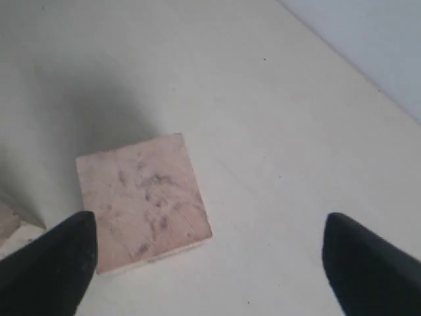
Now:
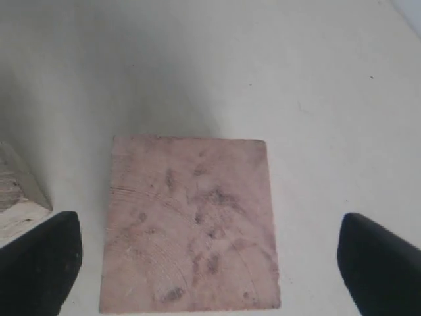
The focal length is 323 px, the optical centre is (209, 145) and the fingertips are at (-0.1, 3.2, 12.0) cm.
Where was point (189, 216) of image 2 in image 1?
[140, 197]
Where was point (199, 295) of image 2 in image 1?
[159, 244]
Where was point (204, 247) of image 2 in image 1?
[155, 214]
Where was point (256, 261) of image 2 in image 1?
[191, 212]
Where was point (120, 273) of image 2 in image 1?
[104, 246]
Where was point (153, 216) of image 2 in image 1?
[116, 205]
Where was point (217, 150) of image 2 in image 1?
[149, 148]
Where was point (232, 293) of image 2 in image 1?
[180, 236]
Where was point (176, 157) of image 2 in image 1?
[122, 161]
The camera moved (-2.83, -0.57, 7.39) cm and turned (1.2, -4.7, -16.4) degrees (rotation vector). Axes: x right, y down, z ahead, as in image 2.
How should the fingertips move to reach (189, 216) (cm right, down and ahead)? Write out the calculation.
Match in image 1: (140, 197)
Lens distortion: small
With the camera's turn undone = (140, 197) rotated by (-1.2, 4.7, 16.4) degrees = (154, 185)
Shift in x = 154 − 189 = -35 px
Pixels from centre = 154 − 209 = -55 px
Depth = (focal length × move right − pixels from centre × move ahead) / shift = (323 × (-2.83) − (-55) × 7.39) / (-35) = (-914.09 − (-406.45)) / (-35) = -507.64 / (-35) = 14.5 cm
Right of the camera = (x − centre x) × depth / focal length = (189 − 209) × 14.5 / 323 = -0.9 cm
Down from the camera = (y − centre y) × depth / focal length = (216 − 145) × 14.5 / 323 = 3.2 cm
From the fingertips = (right, down, depth) − fingertips = (-0.9, 3.2, 14.5) − (-0.1, 3.2, 12.0) = (-0.8, 0.0, 2.5) cm
Would the fingertips close on that exact spot? no
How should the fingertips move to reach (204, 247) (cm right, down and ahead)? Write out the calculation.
Match in image 1: (155, 214)
Lens distortion: small
With the camera's turn undone = (155, 214) rotated by (-1.2, 4.7, 16.4) degrees = (163, 206)
Shift in x = 163 − 204 = -41 px
Pixels from centre = 163 − 209 = -46 px
Depth = (focal length × move right − pixels from centre × move ahead) / shift = (323 × (-2.83) − (-46) × 7.39) / (-41) = (-914.09 − (-339.94)) / (-41) = -574.15 / (-41) = 14.0 cm
Right of the camera = (x − centre x) × depth / focal length = (204 − 209) × 14.0 / 323 = -0.2 cm
Down from the camera = (y − centre y) × depth / focal length = (247 − 145) × 14.0 / 323 = 4.4 cm
From the fingertips = (right, down, depth) − fingertips = (-0.2, 4.4, 14.0) − (-0.1, 3.2, 12.0) = (-0.1, 1.2, 2.0) cm
Would the fingertips close on that exact spot? no
